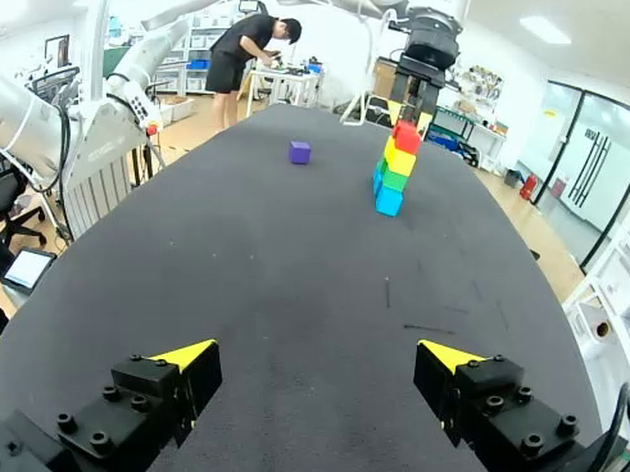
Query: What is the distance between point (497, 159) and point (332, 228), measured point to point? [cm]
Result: 480 cm
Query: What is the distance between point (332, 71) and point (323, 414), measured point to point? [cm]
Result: 459 cm
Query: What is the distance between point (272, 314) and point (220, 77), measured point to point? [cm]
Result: 210 cm
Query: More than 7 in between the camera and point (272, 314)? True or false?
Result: True
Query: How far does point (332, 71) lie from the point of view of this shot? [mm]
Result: 3795 mm
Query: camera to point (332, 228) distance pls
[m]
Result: 0.33 m
